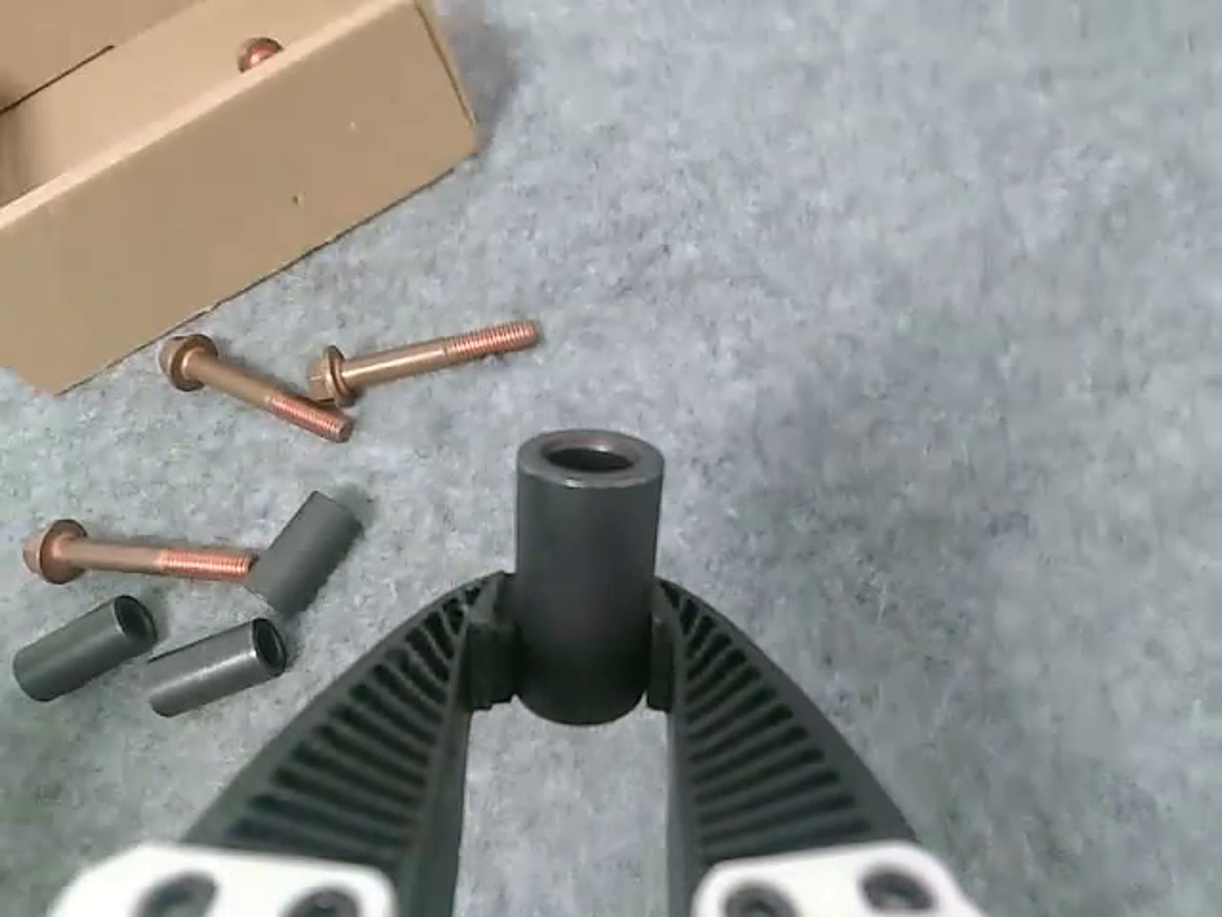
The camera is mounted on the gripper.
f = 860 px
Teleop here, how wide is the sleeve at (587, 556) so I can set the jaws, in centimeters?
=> Approximately 2.0 centimeters.
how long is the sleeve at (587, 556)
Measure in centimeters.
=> Approximately 4.3 centimeters.
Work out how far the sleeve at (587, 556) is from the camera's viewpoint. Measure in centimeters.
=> Approximately 11.5 centimeters.
